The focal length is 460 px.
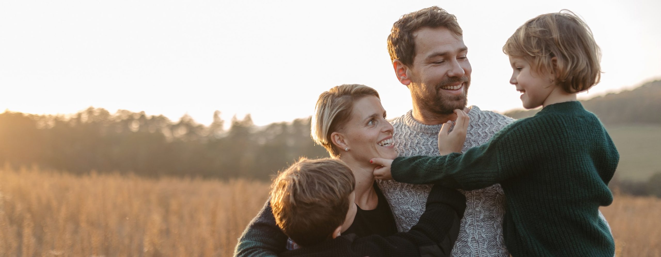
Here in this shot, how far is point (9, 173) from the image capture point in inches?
404

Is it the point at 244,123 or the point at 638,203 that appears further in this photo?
the point at 244,123

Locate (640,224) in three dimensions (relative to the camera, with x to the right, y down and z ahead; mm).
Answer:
(4818, 1488, 7172)

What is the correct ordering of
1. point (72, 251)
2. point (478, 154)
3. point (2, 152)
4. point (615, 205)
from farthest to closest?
1. point (2, 152)
2. point (615, 205)
3. point (72, 251)
4. point (478, 154)

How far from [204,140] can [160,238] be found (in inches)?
643

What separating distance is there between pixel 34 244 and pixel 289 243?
12.9 feet

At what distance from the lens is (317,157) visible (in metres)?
2.54

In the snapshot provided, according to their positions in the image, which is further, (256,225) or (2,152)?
(2,152)

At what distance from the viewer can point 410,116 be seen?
9.86 ft

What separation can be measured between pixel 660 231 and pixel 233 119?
16486 mm

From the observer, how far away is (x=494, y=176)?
204cm

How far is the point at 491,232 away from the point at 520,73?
838 millimetres

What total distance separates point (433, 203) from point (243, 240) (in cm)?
95

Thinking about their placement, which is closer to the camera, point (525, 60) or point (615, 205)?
point (525, 60)

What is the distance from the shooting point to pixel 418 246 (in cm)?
207

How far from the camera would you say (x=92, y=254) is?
15.3 feet

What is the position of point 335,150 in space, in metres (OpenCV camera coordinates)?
(0.03, 0.13, 2.77)

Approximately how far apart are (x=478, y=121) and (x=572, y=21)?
764 millimetres

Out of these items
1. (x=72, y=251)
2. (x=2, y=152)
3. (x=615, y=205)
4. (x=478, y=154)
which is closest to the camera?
(x=478, y=154)

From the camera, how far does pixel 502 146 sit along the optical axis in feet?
6.62

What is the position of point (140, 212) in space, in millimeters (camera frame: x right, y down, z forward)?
(-2835, 1253, 6875)

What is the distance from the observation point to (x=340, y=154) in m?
2.73

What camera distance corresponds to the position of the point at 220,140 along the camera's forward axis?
2158 cm
